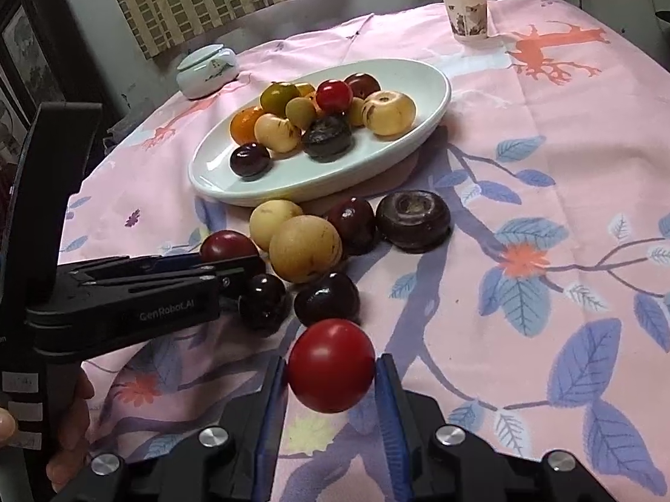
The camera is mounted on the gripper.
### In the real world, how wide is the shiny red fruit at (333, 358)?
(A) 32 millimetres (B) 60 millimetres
(A) 32 millimetres

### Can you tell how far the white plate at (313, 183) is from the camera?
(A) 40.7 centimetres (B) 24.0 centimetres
(B) 24.0 centimetres

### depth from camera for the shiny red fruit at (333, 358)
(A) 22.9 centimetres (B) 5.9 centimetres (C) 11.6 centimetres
(C) 11.6 centimetres

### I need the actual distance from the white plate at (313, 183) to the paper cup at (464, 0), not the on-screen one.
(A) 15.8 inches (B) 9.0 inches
(A) 15.8 inches

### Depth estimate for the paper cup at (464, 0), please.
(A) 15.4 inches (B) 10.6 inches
(A) 15.4 inches

